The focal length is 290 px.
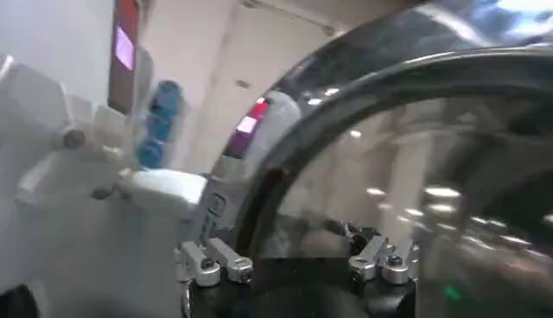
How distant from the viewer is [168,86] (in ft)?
5.12
